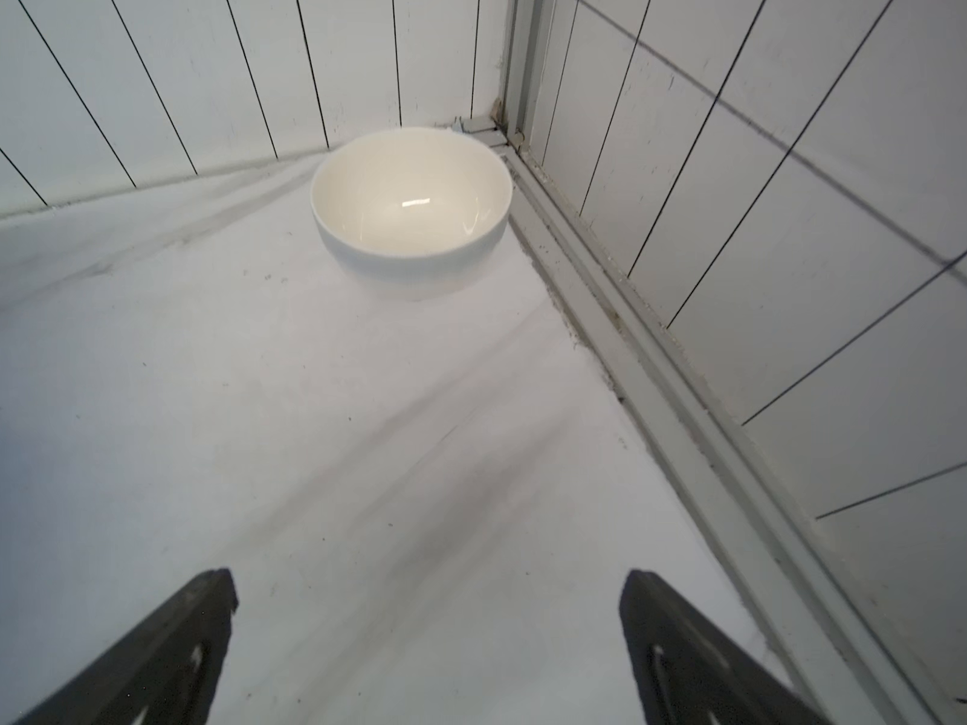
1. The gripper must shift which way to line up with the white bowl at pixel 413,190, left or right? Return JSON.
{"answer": "left"}
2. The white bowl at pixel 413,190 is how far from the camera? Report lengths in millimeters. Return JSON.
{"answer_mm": 323}
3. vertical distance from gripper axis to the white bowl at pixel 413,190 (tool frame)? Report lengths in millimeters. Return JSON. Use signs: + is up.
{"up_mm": 58}
